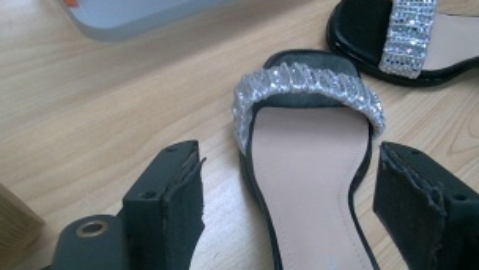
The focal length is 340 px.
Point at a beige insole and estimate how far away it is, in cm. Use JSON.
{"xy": [465, 37], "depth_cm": 28.2}
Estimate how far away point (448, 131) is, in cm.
26.0
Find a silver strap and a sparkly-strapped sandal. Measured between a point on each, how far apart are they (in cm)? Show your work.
Silver strap: at (410, 40), depth ≈ 24.9 cm
Sparkly-strapped sandal: at (306, 105), depth ≈ 23.1 cm
Gap across the image ≈ 9.4 cm
Depth gap = 24.9 − 23.1 = 1.8 cm
Distance = √(gap across the image² + depth gap²) = √(9.4² + 1.8²) = 9.6 cm
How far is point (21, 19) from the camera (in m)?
0.241
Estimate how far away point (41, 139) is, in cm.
20.3
